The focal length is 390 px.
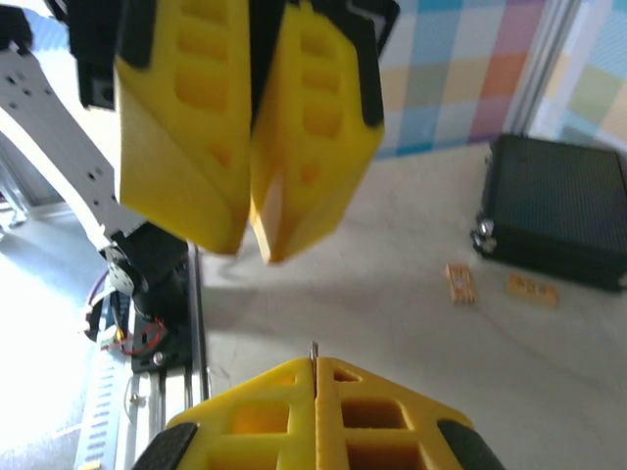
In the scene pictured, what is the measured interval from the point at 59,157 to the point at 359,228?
1.381ft

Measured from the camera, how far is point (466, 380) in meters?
0.44

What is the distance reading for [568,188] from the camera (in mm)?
588

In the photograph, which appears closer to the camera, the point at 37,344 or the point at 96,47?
the point at 96,47

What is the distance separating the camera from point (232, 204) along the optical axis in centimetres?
7.1

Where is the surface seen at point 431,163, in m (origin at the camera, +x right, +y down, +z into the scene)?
(0.245, -0.147, 0.768)

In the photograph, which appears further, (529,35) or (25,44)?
(529,35)

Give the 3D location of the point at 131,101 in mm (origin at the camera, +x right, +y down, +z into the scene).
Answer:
(-33, -25, 70)

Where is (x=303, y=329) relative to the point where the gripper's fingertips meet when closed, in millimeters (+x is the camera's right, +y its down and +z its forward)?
(-9, 84, 402)

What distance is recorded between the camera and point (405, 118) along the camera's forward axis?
2.624 feet

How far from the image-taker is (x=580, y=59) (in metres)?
0.71

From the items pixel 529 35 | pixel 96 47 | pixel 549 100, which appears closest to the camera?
pixel 96 47

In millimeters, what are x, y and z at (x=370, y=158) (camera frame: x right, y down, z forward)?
(14, -18, 88)

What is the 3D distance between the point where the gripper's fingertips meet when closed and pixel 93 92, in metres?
0.12

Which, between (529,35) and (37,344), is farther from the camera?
(529,35)

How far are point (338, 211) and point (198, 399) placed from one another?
0.41 metres

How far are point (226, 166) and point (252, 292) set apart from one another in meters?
0.48

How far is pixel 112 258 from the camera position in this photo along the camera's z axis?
1.386 feet

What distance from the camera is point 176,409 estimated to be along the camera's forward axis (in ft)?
1.39

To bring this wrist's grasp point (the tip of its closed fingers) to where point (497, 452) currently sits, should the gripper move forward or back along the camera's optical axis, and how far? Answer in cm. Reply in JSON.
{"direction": "forward", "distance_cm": 29.0}

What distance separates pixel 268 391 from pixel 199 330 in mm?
451

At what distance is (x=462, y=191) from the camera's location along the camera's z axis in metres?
0.70

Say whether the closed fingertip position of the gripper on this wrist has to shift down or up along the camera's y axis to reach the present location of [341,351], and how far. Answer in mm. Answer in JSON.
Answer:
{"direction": "down", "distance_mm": 105}

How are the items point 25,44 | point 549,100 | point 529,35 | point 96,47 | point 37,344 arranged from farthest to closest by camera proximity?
1. point 549,100
2. point 529,35
3. point 37,344
4. point 25,44
5. point 96,47

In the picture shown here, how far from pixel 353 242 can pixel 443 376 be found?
24.0 centimetres

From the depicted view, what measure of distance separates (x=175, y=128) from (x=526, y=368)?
0.50m

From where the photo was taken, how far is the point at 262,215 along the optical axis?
3.58 inches
